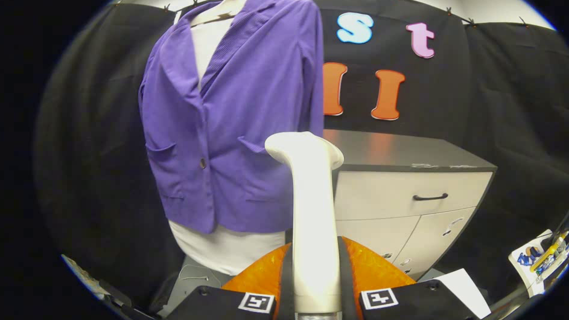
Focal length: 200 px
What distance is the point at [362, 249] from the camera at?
~4.2 in
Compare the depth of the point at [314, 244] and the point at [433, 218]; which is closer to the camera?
the point at [314, 244]
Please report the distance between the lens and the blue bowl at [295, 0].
I can't see the blue bowl here.
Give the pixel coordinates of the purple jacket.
[235, 119]
